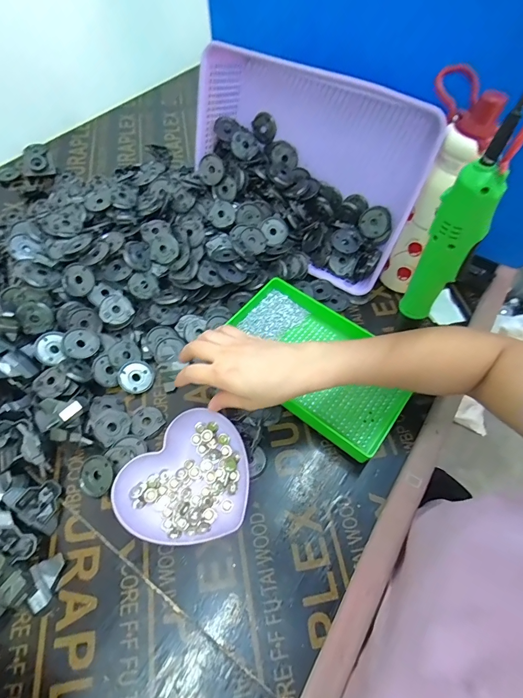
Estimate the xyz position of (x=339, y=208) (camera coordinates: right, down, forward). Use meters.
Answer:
(0.122, -0.220, 0.563)

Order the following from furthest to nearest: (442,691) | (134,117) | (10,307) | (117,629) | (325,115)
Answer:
(134,117) → (325,115) → (10,307) → (117,629) → (442,691)

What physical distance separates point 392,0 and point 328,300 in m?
0.326

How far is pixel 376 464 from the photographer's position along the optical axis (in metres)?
0.428

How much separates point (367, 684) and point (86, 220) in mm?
614

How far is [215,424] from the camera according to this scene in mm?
438

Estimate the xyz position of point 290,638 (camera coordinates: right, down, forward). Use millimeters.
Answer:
(27, 273, 339)

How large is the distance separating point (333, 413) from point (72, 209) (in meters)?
0.463

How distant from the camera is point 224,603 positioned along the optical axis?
353mm

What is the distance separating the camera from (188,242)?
1.704 ft

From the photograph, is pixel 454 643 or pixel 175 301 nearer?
pixel 454 643

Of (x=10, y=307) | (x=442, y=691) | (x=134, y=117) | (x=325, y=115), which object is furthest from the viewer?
(x=134, y=117)

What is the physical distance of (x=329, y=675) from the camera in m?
0.320

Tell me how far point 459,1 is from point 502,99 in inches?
7.34

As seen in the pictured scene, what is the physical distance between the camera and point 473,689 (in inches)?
8.19

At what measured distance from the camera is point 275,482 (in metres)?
0.415

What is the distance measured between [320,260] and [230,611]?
0.460m

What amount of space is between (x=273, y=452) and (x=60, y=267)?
360mm

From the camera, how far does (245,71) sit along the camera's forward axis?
0.523 meters

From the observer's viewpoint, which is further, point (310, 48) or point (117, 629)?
point (310, 48)

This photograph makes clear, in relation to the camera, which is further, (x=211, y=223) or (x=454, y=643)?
(x=211, y=223)

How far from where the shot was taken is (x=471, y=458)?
1068 mm

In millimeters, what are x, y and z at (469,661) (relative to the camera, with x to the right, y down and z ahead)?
(127, 191, 221)
